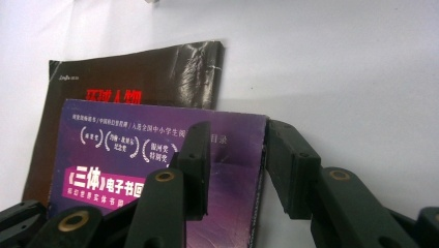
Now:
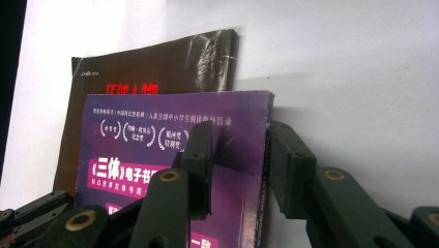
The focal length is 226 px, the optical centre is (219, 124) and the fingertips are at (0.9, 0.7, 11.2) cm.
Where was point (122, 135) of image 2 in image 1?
[104, 144]
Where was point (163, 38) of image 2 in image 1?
[147, 46]
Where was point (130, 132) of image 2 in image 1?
[113, 142]
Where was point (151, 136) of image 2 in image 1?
[135, 148]
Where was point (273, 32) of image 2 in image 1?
[257, 45]
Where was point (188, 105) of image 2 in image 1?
[176, 119]
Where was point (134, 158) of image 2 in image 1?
[115, 169]
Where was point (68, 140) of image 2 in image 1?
[42, 146]
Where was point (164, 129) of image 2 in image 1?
[148, 141]
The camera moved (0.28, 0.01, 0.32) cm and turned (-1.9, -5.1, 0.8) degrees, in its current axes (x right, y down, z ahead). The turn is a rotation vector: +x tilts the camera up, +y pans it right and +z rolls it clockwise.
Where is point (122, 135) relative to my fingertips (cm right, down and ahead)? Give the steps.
Same point in image 1: (104, 144)
Lens distortion: small
Without the rotation = (104, 144) rotated by (1.9, 5.1, -0.8) degrees = (129, 137)
Parallax in x = 129 - 122 = 7 px, too small to triangulate
Depth by eye ≈ 16.3 cm
Right of the camera = (x - centre x) · depth / focal length = (122 - 219) · 16.3 / 226 = -7.0 cm
Down from the camera = (y - centre y) · depth / focal length = (135 - 124) · 16.3 / 226 = 0.8 cm
Offset = (right, down, depth) - fingertips = (-7.0, 0.8, 16.3) - (0.9, 0.7, 11.2) = (-7.9, 0.1, 5.1) cm
Between the fingers? no
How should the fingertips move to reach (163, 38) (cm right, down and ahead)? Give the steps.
Same point in image 1: (147, 46)
Lens distortion: small
Without the rotation = (147, 46) rotated by (1.9, 5.1, -0.8) degrees = (167, 40)
Parallax in x = 167 - 163 = 4 px, too small to triangulate
Depth by eye ≈ 16.7 cm
Right of the camera = (x - centre x) · depth / focal length = (163 - 219) · 16.7 / 226 = -4.1 cm
Down from the camera = (y - centre y) · depth / focal length = (38 - 124) · 16.7 / 226 = -6.4 cm
Offset = (right, down, depth) - fingertips = (-4.1, -6.4, 16.7) - (0.9, 0.7, 11.2) = (-5.0, -7.1, 5.5) cm
Between the fingers? no
